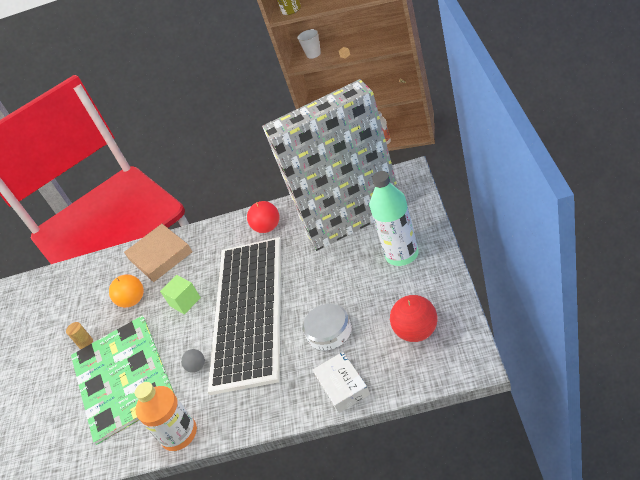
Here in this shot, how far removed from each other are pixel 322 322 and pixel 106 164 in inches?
99.69

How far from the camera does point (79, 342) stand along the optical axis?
4.571ft

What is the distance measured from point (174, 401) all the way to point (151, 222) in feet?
3.973

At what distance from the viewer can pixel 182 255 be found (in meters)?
1.514

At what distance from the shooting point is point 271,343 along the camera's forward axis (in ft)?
4.143

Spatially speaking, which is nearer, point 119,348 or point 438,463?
point 119,348

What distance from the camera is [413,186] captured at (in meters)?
1.482

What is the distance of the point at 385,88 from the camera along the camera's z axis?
9.341 feet

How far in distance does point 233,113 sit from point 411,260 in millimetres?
2338

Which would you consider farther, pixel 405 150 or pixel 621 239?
pixel 405 150

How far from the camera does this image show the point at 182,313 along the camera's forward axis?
4.602 feet

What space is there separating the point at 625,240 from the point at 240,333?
1509 mm

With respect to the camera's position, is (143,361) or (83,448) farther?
(143,361)

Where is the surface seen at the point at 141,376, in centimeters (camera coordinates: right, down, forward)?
(-33.4, 25.6, 130.1)

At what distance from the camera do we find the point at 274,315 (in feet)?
4.307

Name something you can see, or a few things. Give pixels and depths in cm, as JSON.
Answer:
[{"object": "box", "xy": [158, 252], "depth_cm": 151.8}, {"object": "cylinder", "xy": [79, 335], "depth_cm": 138.4}]

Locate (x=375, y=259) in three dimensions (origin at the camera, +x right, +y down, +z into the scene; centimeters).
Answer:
(10.9, 3.8, 136.3)

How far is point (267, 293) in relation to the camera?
1354 mm
